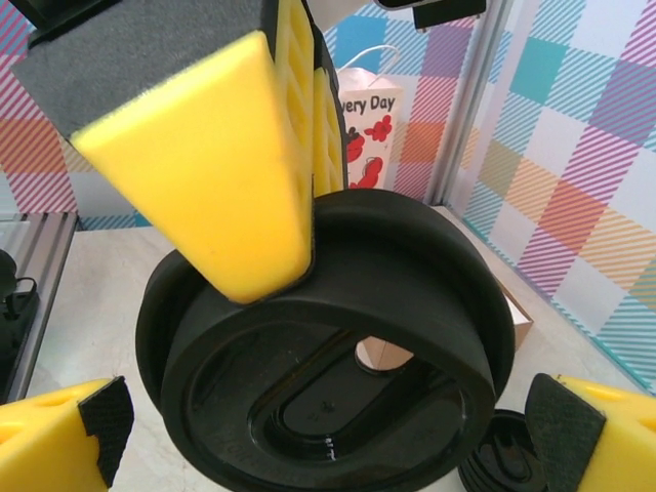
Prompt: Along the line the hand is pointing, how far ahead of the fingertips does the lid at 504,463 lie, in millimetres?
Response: 175 millimetres from the fingertips.

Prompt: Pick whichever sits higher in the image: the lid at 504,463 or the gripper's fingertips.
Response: The gripper's fingertips are higher in the image.

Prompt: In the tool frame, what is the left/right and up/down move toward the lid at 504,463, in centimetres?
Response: Move 16.5 centimetres to the right and 26.9 centimetres down.

